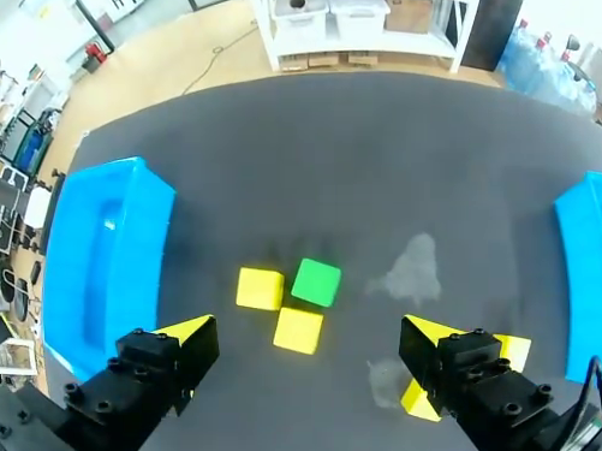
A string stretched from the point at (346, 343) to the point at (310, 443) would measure ten centimetres.
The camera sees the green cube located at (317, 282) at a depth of eighteen centimetres.
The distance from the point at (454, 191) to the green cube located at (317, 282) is sixteen centimetres.
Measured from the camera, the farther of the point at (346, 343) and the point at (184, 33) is the point at (184, 33).
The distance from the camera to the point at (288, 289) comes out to twenty-one centimetres.
